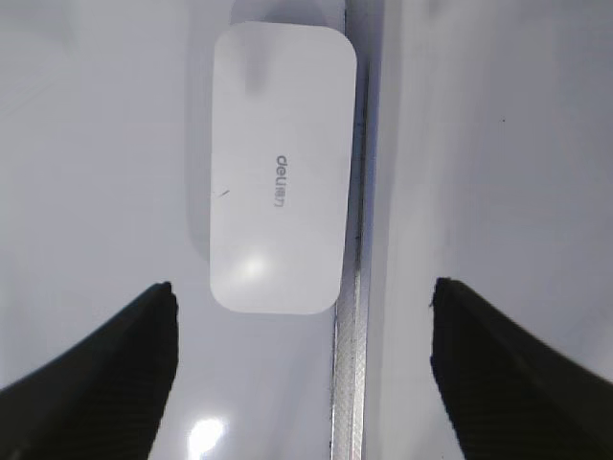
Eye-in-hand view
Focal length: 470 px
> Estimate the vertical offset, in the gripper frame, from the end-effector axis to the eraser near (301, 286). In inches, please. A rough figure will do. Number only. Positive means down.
2
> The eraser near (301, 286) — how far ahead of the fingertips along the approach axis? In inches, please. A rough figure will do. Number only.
3
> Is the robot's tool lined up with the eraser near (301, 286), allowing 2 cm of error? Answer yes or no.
no
